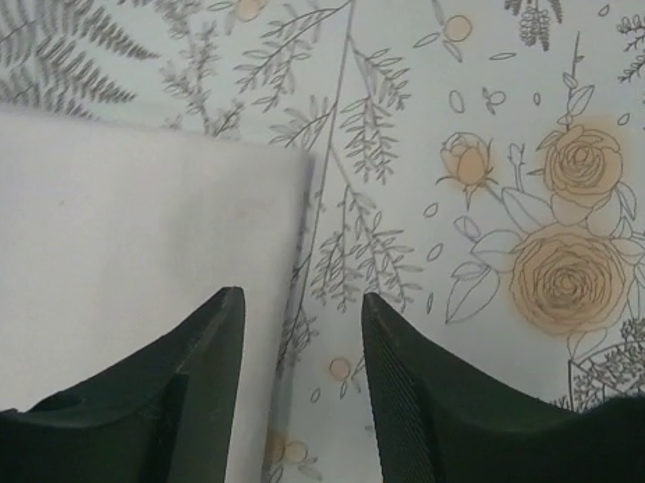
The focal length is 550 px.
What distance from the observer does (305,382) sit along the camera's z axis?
8.35 inches

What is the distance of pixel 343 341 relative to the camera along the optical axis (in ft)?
0.685

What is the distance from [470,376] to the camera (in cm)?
8.9

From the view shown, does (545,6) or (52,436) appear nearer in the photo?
(52,436)

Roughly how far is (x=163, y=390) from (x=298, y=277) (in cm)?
13.0

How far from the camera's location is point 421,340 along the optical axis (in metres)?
0.106

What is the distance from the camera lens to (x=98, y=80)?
211mm

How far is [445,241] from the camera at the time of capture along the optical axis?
0.659 feet

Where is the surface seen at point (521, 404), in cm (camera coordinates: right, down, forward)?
(2.7, 2.2, 7.6)

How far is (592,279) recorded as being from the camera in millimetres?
196

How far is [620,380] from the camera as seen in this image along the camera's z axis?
0.650ft

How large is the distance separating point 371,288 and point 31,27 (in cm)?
17.0

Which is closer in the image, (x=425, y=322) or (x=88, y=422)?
(x=88, y=422)

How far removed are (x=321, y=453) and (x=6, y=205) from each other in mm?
163

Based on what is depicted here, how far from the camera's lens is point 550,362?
7.89 inches

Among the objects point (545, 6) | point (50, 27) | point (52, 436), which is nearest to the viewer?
point (52, 436)

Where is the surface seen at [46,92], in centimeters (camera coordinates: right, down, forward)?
(-11.1, -6.0, 21.4)

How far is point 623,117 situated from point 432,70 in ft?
0.220

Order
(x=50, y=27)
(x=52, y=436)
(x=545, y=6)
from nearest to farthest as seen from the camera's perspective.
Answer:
(x=52, y=436) → (x=545, y=6) → (x=50, y=27)

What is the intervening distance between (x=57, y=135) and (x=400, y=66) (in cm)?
13.6

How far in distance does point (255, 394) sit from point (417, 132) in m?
0.118

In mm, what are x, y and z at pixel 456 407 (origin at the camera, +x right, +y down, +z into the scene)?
(17, 22, 72)

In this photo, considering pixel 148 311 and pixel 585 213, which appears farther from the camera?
pixel 148 311
